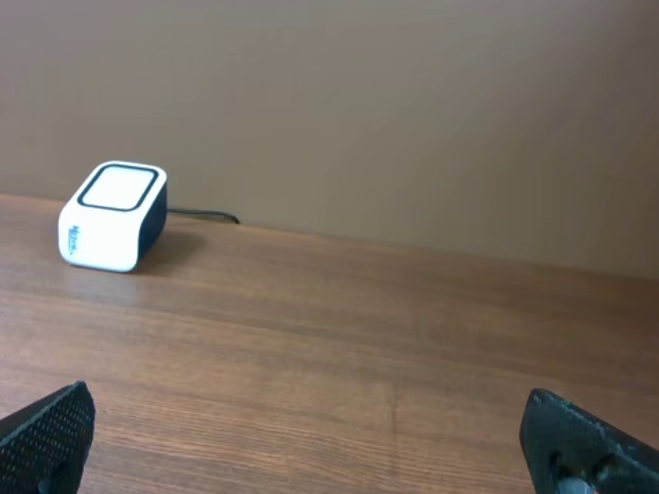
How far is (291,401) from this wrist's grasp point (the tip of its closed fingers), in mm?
265

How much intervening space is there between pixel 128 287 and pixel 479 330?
1.207ft

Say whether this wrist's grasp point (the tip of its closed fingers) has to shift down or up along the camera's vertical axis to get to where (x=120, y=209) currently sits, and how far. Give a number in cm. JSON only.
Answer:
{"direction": "up", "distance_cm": 7.5}

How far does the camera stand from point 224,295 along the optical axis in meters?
0.464

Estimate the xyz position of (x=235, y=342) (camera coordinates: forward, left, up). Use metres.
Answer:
(0.399, 0.085, -0.086)

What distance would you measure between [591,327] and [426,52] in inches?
14.42

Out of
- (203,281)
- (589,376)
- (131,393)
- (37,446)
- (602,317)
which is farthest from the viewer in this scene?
(602,317)

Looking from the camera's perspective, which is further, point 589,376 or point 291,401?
point 589,376

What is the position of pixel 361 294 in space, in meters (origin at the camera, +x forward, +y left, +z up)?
(0.504, -0.035, -0.053)

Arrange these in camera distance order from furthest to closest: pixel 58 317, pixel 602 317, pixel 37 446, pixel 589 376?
pixel 602 317, pixel 589 376, pixel 58 317, pixel 37 446

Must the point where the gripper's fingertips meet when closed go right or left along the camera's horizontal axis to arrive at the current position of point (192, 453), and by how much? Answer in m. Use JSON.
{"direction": "left", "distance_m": 0.085}

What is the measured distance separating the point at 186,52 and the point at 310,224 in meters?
0.274

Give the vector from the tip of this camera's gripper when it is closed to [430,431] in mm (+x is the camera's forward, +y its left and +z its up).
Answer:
(242, -80, -104)

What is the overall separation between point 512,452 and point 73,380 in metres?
0.332

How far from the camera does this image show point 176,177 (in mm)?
611

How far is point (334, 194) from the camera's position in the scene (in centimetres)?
61.3

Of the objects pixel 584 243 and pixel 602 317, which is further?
pixel 584 243

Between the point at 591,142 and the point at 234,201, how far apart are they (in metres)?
0.470

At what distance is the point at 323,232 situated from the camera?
2.095ft

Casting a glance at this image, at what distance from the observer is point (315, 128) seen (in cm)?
57.5

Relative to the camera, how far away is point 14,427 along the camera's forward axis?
69mm

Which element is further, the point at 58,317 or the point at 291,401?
the point at 58,317

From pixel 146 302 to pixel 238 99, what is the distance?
0.283 metres

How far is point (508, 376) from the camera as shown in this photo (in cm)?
40.9

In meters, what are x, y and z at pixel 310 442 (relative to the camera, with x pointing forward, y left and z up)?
(0.311, 0.013, -0.137)

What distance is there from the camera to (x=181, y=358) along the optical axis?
36.8 cm

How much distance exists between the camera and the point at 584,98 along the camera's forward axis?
0.548m
